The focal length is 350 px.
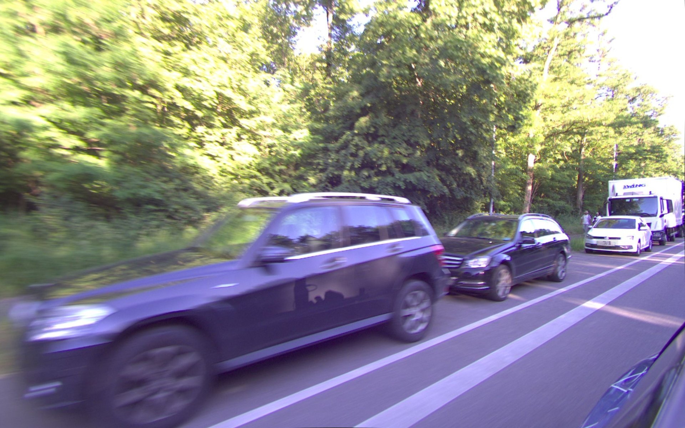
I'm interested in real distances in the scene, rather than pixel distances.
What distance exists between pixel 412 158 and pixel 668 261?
8564 mm

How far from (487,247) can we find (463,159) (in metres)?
10.2

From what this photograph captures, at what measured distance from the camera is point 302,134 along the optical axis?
14523 mm

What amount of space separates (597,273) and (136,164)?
12.2m

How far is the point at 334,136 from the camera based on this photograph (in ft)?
54.3

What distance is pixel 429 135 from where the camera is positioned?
1436cm

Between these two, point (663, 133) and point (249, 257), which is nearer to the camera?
point (249, 257)

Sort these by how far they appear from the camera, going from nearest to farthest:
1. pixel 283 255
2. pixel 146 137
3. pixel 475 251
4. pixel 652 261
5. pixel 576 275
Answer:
pixel 283 255 < pixel 475 251 < pixel 576 275 < pixel 146 137 < pixel 652 261

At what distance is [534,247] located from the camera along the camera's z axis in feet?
21.8

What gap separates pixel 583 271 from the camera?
29.4 ft

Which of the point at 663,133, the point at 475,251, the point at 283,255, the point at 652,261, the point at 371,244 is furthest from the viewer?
the point at 663,133

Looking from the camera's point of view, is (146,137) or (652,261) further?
(652,261)

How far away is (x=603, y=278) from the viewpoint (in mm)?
8040

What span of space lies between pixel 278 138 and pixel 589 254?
1229cm

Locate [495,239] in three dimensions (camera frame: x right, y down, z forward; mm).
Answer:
(2933, 526, 6594)

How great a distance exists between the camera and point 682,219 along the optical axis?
65.1 feet

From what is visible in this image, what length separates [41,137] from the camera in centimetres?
914

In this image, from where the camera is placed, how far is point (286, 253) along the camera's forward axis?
4525 mm

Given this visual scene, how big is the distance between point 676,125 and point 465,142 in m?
55.2

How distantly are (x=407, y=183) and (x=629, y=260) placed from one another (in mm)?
7433

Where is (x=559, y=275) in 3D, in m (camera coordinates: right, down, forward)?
(4.83, 1.38, 7.72)

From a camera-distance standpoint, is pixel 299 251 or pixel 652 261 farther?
pixel 652 261

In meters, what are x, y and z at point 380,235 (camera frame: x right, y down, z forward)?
(0.54, 0.31, 4.54)
